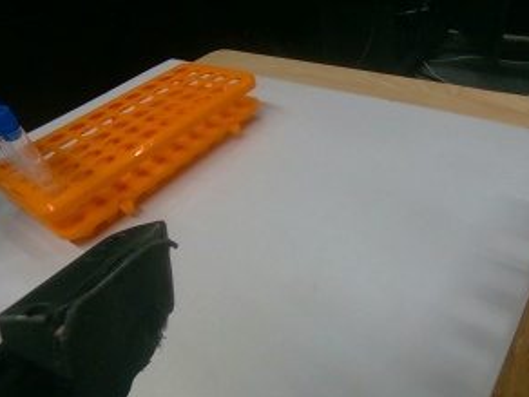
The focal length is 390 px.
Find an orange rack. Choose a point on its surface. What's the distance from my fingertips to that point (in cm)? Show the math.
Where the fingertips would meet: at (350, 245), depth ≈ 11.2 cm
Orange rack: at (116, 153), depth ≈ 33.8 cm
Ahead = object depth − fingertip depth = 33.8 − 11.2 = 22.6 cm
Right of the fingertips ≈ -18.3 cm
Down from the fingertips ≈ -6.3 cm
Straight-line distance = √(ahead² + right² + down²) = √(22.6² + (-18.3)² + (-6.3)²) = 29.8 cm
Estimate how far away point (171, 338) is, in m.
0.251
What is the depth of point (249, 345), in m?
0.240
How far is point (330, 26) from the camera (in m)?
1.501
